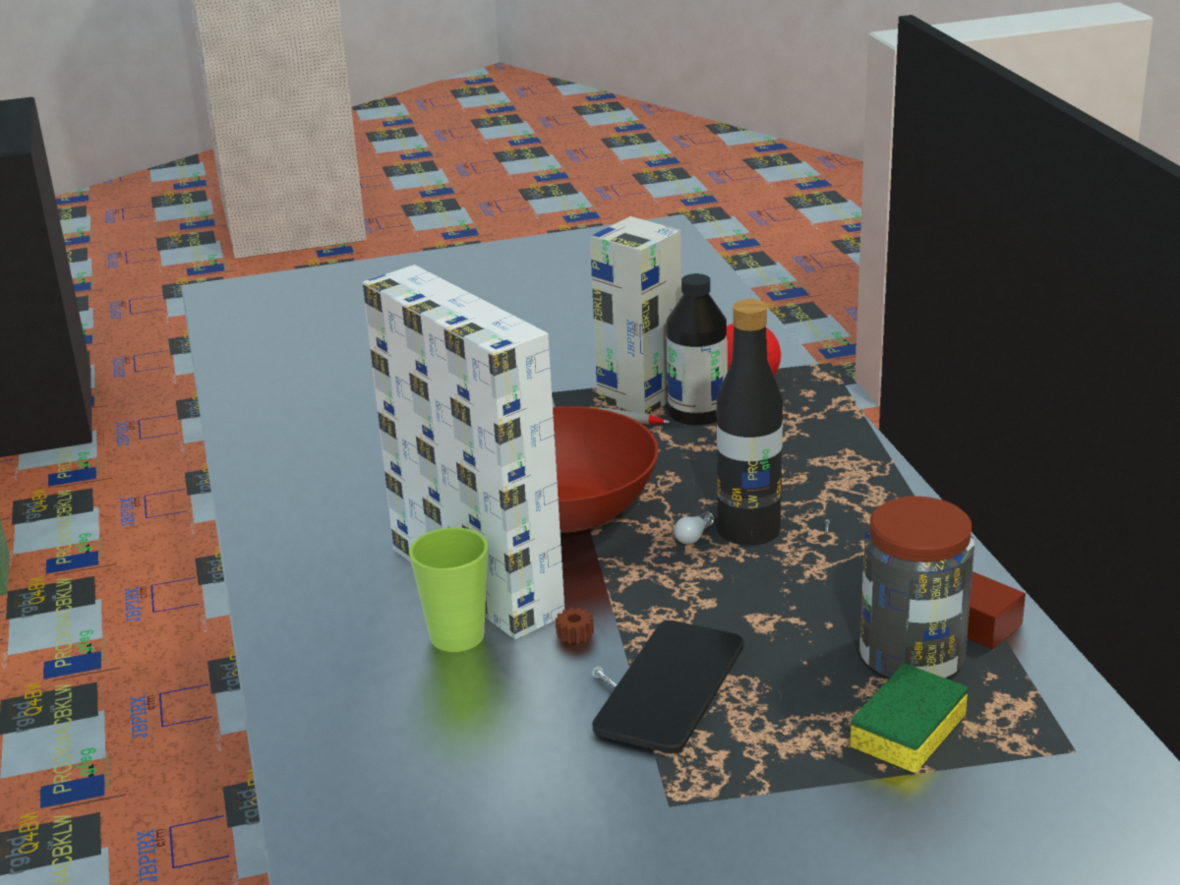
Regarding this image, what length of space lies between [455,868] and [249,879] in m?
1.207

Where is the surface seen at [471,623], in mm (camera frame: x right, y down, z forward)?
(-101, 154, 1424)

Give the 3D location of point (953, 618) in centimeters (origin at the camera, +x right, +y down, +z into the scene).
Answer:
(29.1, 14.0, 133.9)

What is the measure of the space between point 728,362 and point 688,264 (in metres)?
0.379

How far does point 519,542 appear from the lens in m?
1.406

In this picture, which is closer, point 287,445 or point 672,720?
point 672,720

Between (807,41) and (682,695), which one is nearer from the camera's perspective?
(682,695)

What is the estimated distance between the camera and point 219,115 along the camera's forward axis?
4103mm

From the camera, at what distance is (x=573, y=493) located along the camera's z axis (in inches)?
65.01

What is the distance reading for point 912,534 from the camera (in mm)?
1320

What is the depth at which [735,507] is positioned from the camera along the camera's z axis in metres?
1.547

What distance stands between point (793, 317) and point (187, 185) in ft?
6.322

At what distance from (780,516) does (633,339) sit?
11.38 inches

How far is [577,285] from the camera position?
2106 millimetres

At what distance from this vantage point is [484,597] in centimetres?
142.7

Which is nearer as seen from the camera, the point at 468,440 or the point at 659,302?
the point at 468,440

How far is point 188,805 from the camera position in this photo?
245.2cm
